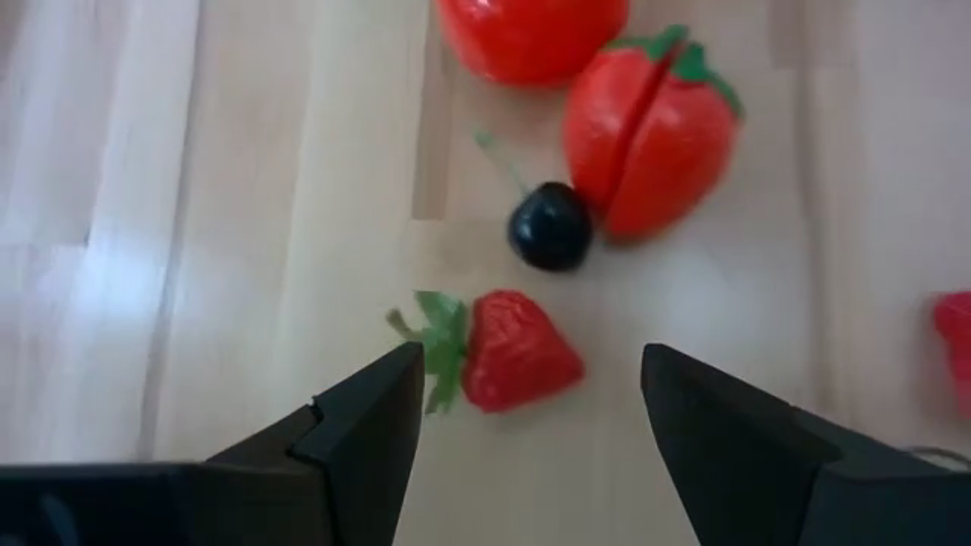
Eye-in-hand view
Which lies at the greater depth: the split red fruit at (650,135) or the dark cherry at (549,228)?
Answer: The dark cherry sits farther back.
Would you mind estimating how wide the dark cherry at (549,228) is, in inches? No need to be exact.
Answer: Somewhere near 1 inch.
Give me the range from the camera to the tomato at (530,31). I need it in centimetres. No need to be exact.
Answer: About 12 centimetres from the camera.
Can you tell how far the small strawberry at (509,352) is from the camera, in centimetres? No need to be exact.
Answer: Depth: 12 centimetres.
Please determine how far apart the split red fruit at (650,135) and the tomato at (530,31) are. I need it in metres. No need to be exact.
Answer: Around 0.04 metres.
